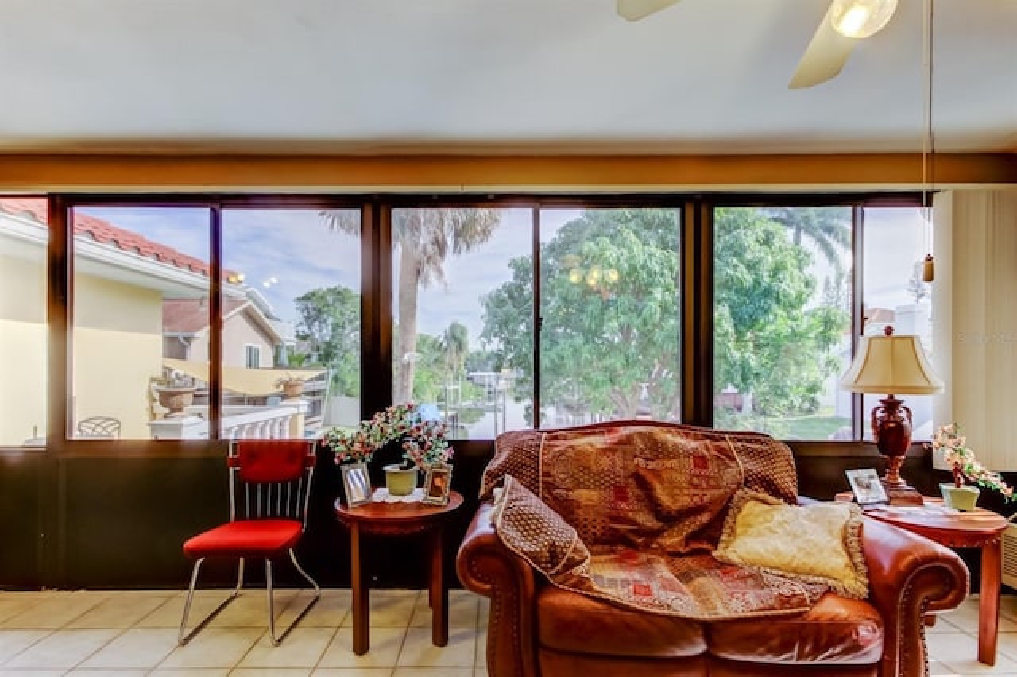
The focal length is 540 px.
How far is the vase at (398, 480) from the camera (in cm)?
261.9
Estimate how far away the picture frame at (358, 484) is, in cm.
253.5
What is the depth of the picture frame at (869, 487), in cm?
251.8
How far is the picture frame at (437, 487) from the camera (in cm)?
254.7
